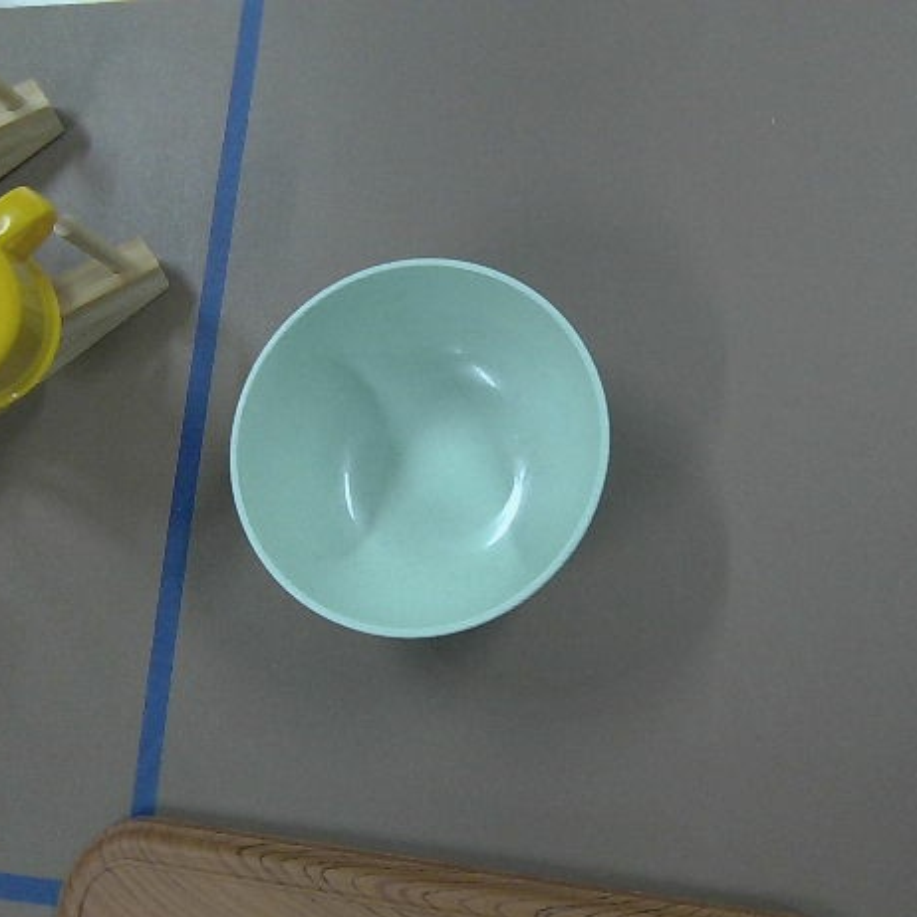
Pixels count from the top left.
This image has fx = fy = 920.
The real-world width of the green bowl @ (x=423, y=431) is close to 5 inches.
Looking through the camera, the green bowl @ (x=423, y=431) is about 15 inches away.
